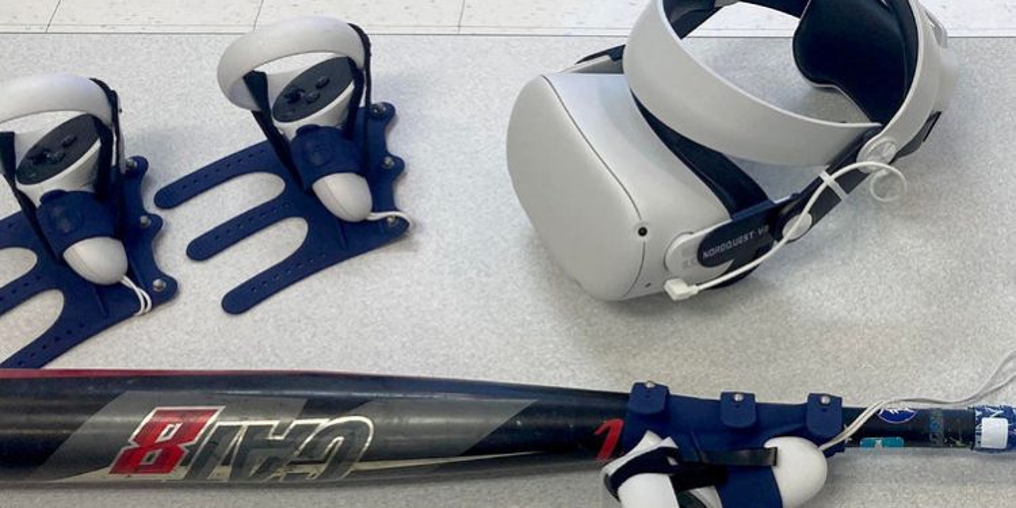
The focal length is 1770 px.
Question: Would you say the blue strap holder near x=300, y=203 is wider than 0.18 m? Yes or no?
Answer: no

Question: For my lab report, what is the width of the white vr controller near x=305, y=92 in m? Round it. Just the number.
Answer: 0.1

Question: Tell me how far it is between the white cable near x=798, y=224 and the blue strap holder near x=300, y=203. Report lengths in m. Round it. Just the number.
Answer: 0.4

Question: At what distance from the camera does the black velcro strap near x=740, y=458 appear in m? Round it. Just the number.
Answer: 1.1

